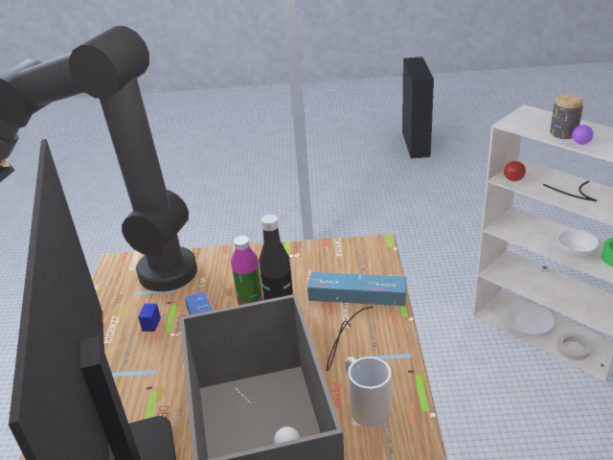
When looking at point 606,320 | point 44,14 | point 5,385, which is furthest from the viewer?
point 44,14

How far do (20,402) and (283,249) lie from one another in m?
0.72

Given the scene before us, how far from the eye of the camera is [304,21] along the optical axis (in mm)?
4339

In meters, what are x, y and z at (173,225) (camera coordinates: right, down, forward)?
(-0.278, -0.009, 1.360)

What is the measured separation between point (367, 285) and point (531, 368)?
1183 mm

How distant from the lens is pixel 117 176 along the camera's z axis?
11.838ft

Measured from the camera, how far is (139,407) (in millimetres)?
1147

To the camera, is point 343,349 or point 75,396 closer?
point 75,396

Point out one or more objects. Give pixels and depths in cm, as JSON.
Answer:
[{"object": "block", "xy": [149, 317], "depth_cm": 128.8}]

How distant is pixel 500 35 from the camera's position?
14.441 feet

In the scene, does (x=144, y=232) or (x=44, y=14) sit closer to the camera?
(x=144, y=232)

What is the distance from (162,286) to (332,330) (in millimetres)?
390

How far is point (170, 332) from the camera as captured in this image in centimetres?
130.5

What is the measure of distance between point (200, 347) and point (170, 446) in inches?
6.55

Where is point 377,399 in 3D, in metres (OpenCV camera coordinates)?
(0.115, 0.272, 1.042)

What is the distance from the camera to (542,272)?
7.711 ft

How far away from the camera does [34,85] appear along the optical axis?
4.205 ft

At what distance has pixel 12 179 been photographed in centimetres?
366.5
